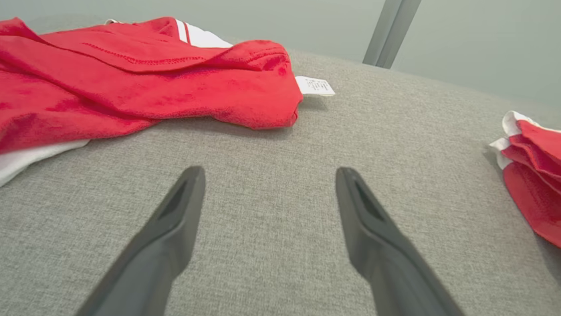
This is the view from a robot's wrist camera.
What's the camera depth reading for pixel (x=93, y=67), in inches? Leave out the unit. 8.8
Pixel (x=526, y=219): less than 4 in from camera? Reply YES or NO. NO
What is the distance between pixel (x=513, y=63) and pixel (x=93, y=67), measured point to point, in inches? Leave out the unit. 33.1
Say the depth of pixel (x=220, y=67). [inches] Leave out the unit. 10.2
Pixel (x=475, y=19) vs pixel (x=9, y=61): is the first one farther from the camera? Reply YES or NO. YES
